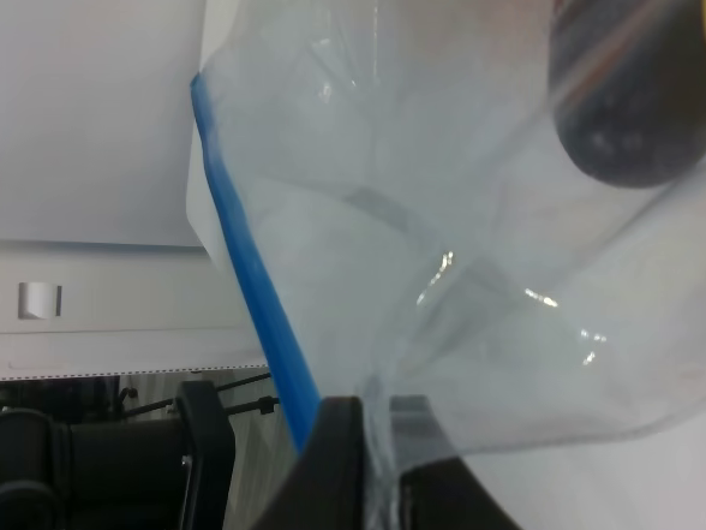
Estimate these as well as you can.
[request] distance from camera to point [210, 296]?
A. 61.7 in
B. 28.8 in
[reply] A
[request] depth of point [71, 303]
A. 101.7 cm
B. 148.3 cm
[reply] B
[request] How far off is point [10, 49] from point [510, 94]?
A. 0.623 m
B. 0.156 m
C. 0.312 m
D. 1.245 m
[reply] A
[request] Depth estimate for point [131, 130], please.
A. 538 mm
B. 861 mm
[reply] B
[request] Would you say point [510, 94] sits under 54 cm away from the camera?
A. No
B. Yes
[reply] B
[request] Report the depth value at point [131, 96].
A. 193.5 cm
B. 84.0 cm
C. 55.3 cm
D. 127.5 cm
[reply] B
